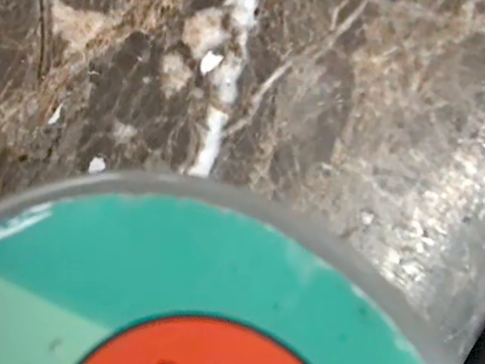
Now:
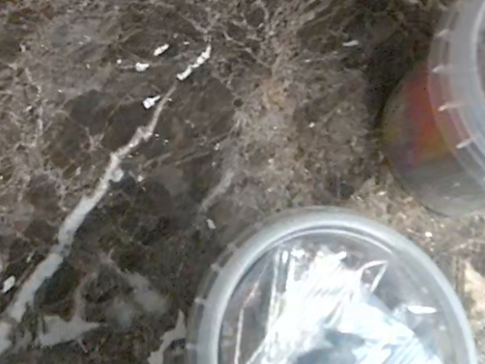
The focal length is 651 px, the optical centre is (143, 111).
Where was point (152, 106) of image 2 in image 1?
out of view
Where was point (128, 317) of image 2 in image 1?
out of view
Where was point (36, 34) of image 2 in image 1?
out of view
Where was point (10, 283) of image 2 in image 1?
out of view
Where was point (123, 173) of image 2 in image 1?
out of view
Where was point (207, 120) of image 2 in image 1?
out of view
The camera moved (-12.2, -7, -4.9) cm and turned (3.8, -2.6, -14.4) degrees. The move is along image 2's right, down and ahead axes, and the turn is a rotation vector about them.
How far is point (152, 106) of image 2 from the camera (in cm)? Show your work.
Match in image 1: out of view, so can't triangulate
Depth ≈ 23.4 cm
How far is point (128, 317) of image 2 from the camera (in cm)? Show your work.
Match in image 1: out of view, so can't triangulate
Depth ≈ 21.3 cm
